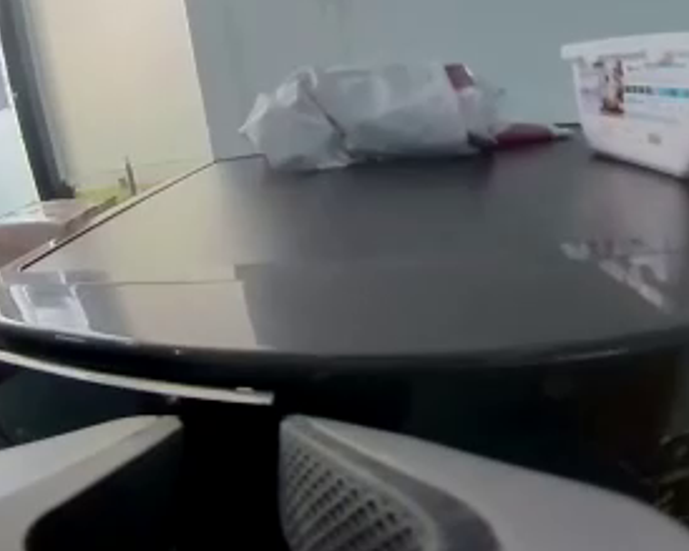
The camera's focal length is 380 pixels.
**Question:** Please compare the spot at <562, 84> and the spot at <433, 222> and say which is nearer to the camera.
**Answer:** spot at <433, 222>

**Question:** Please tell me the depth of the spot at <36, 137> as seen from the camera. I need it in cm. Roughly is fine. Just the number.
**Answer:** 119

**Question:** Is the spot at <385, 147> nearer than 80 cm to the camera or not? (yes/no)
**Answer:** yes

